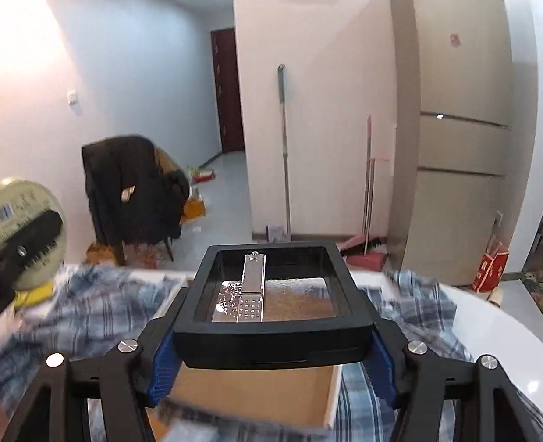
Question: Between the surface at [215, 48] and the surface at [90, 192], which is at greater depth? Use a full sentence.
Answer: Of the surface at [215, 48] and the surface at [90, 192], the more distant from the viewpoint is the surface at [215, 48].

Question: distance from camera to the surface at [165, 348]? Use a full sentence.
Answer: Measured from the camera, the surface at [165, 348] is 0.08 metres away.

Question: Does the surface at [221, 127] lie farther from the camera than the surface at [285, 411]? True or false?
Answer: True.

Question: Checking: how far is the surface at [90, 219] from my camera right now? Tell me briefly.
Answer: The scene depth at the surface at [90, 219] is 1.79 metres.

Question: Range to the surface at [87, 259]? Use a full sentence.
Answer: Relative to the camera, the surface at [87, 259] sits at a depth of 1.74 metres.

